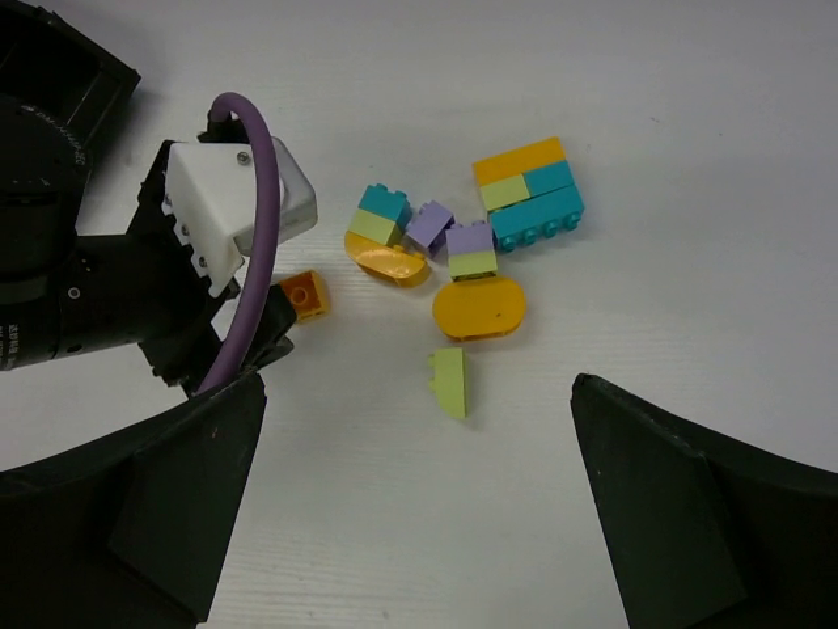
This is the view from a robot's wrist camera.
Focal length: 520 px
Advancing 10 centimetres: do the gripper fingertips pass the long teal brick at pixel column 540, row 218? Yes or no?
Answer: No.
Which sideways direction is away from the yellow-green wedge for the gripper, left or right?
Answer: left
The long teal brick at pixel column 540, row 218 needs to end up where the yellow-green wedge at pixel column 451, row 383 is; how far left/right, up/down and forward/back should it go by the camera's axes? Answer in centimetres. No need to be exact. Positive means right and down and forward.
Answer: [-6, 11, -1]
